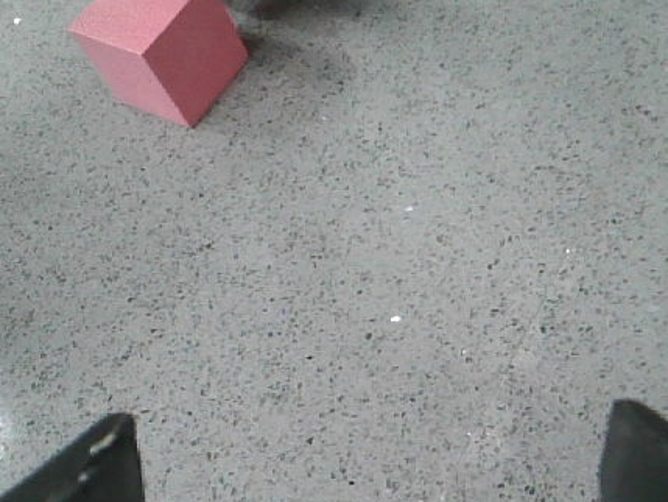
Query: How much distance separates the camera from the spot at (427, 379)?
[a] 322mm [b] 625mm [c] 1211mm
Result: a
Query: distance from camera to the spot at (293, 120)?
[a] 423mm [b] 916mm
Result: a
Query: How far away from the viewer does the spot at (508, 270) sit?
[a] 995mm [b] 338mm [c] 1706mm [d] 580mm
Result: b
